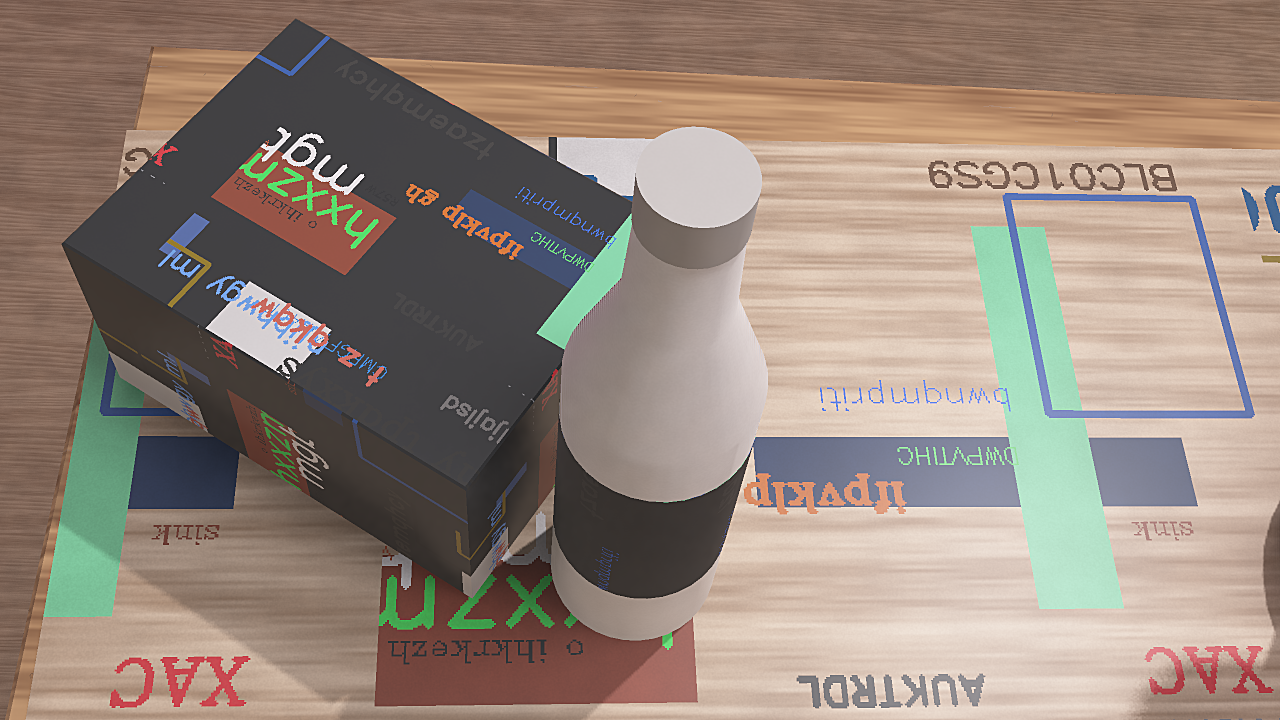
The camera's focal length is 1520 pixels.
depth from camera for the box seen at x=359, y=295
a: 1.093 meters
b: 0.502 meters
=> b
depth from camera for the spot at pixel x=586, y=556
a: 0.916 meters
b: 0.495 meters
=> b
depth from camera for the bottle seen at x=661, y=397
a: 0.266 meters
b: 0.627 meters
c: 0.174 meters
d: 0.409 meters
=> d
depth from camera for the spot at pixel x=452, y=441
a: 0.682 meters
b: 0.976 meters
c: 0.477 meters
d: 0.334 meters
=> c
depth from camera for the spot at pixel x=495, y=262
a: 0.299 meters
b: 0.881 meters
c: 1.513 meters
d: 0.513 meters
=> d
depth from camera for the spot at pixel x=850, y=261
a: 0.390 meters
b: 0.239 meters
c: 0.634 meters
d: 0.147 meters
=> c
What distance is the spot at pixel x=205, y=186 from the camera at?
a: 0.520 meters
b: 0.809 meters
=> a
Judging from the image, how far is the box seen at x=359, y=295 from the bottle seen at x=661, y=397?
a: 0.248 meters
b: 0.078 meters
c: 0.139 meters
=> c
